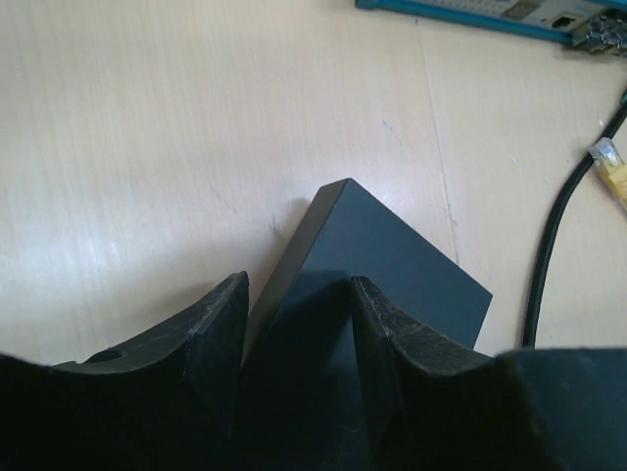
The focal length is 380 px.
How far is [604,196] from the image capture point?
0.845ft

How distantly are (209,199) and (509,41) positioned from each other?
0.689ft

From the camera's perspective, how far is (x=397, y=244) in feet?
0.529

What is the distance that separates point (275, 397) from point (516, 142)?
0.204 meters

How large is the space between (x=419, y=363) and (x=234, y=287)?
0.256 feet

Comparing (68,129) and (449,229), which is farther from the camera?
(449,229)

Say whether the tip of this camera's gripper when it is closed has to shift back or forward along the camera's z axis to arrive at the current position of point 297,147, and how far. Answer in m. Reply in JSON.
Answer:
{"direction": "forward", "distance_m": 0.035}

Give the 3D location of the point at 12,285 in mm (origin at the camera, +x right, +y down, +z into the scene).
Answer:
(-114, 17, 142)

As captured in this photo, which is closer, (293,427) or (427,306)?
(293,427)

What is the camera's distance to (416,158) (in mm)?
208

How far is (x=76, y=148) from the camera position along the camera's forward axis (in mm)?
152

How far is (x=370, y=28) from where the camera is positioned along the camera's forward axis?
20.3 centimetres

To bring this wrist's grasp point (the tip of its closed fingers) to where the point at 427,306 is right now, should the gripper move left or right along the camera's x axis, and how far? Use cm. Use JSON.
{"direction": "right", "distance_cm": 5.4}

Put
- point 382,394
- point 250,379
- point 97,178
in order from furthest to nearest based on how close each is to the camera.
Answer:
1. point 97,178
2. point 250,379
3. point 382,394

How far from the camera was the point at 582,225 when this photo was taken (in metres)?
0.248

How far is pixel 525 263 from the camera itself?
0.230 meters

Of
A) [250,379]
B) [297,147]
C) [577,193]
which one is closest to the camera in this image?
[250,379]

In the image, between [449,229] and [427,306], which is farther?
[449,229]

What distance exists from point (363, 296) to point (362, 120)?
4.44 inches

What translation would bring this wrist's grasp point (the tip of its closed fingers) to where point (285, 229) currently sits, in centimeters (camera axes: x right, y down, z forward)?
(-0.9, -2.2, 3.1)

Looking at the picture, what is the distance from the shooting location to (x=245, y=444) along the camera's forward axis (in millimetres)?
132

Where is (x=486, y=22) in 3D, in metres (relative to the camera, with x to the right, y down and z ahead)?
(0.100, -0.129, 0.224)

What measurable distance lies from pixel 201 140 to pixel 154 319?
3.12 inches

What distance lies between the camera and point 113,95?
0.519 feet

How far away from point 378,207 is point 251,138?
0.222 ft

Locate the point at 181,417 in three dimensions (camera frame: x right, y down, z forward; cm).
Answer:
(-2.7, 3.5, 7.6)

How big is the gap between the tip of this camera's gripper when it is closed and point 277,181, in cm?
5.5
